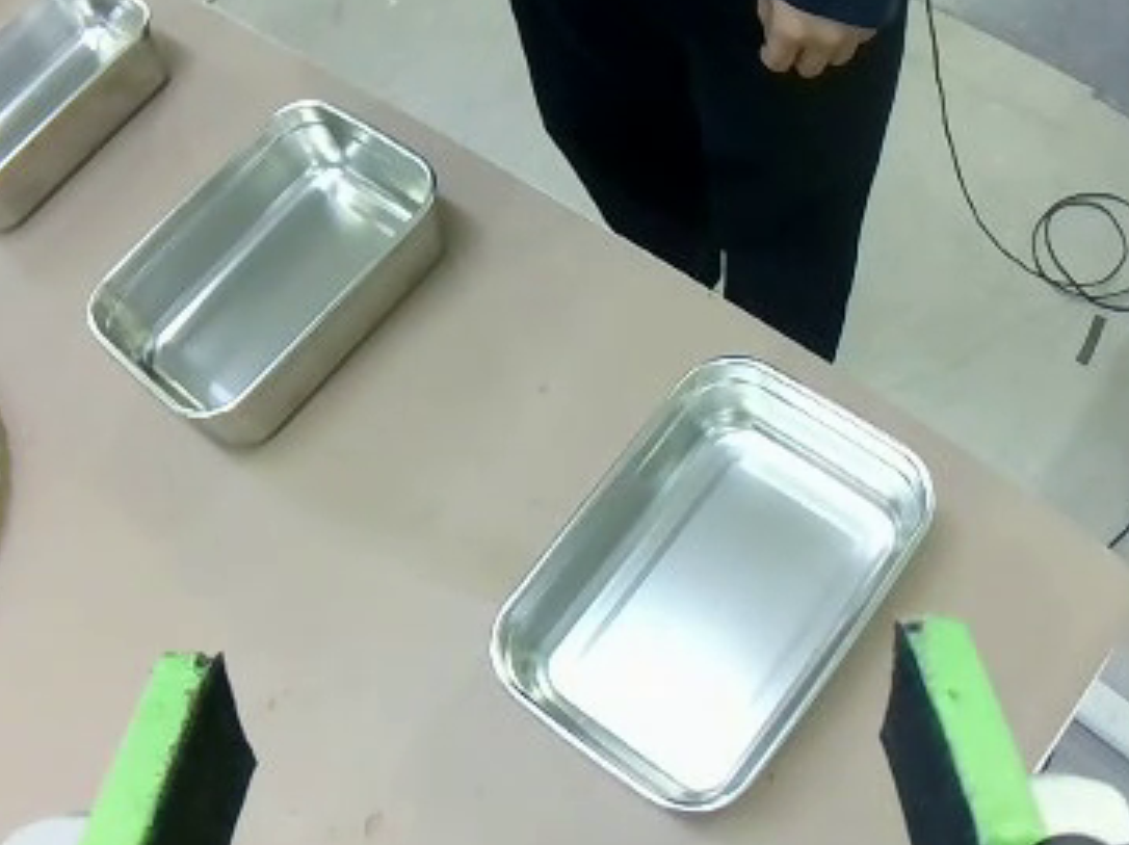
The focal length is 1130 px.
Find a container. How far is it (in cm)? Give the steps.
Pixel: (703, 593)
Endpoints: (587, 750), (841, 410)
Apparent size = sqrt((841 - 587)^2 + (750 - 410)^2) = 424 px
Physical size ≈ 18.4 cm
Distance from the camera = focal length * physical size / apparent size = 1130 * 18.4 / 424 = 49.0 cm
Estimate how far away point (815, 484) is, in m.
0.513
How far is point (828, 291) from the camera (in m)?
1.168
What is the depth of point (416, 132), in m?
0.650
